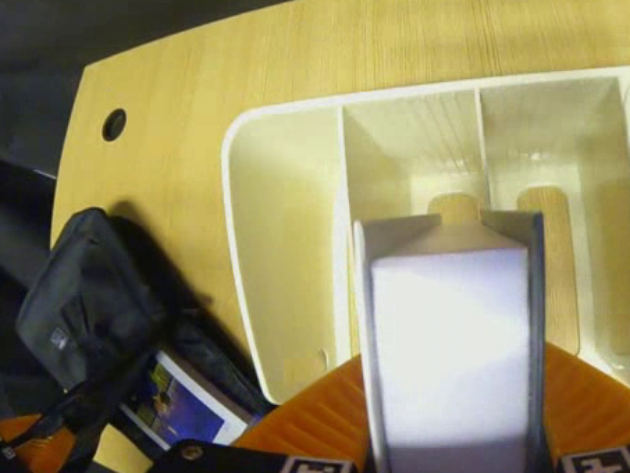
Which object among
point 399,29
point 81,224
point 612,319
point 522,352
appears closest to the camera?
point 522,352

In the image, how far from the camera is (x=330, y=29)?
46.1 centimetres

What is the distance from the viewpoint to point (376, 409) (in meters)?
0.093

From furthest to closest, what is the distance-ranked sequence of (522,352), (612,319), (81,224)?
(81,224), (612,319), (522,352)

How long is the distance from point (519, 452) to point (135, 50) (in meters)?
0.718

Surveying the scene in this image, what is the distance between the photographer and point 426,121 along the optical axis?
260 mm

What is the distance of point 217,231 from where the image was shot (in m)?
0.494

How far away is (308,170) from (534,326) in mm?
300

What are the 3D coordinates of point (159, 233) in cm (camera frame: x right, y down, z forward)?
(-19.7, 0.2, 53.9)

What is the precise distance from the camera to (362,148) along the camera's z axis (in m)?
0.282

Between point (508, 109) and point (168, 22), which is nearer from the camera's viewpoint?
point (508, 109)

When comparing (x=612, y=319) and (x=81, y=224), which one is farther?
(x=81, y=224)

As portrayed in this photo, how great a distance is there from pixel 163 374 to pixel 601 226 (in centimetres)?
47.2

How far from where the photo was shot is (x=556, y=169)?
332 mm

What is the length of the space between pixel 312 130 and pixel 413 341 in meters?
0.221

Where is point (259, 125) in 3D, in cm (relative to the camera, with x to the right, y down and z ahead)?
(-3.7, -7.7, 27.5)

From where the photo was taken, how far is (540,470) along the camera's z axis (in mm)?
82

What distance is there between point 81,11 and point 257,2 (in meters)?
0.236

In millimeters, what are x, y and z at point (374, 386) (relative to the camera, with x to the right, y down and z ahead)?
(11, 37, 93)

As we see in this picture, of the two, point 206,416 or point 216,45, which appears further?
point 216,45

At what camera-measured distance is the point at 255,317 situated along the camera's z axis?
12.27 inches

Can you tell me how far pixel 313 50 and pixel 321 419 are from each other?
0.459 meters

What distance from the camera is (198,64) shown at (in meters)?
0.540
